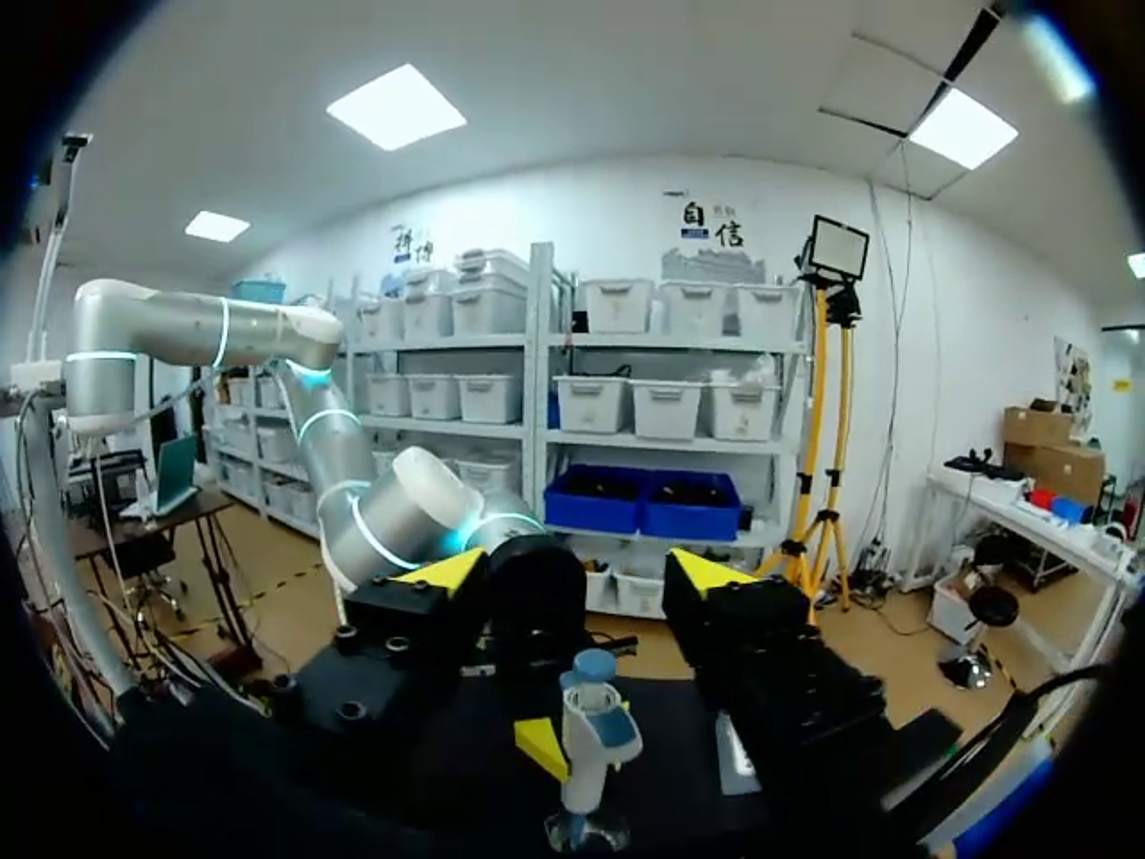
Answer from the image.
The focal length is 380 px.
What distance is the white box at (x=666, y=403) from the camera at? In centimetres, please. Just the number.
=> 143.4
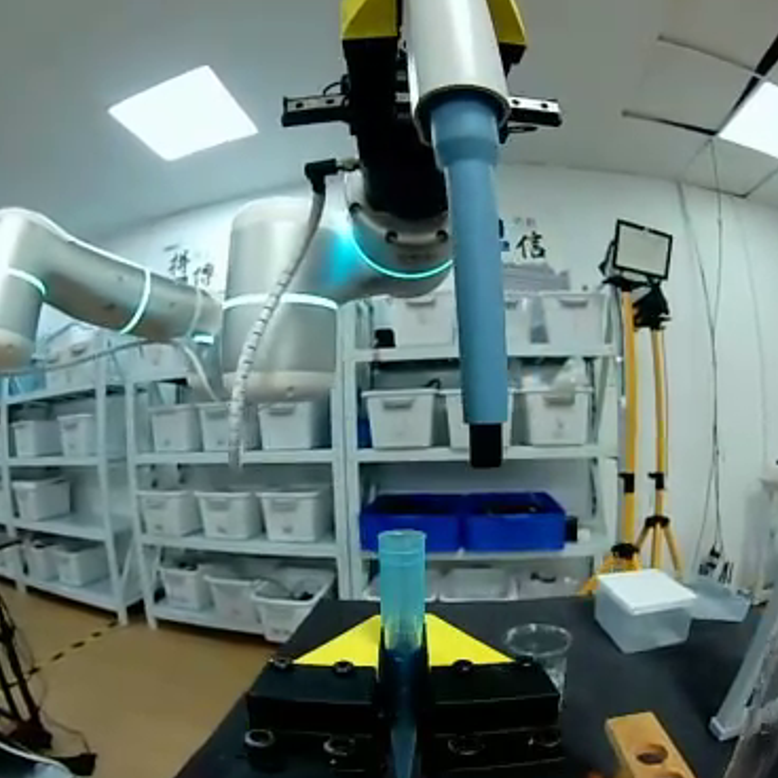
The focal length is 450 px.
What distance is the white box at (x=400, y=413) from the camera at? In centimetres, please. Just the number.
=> 177.6
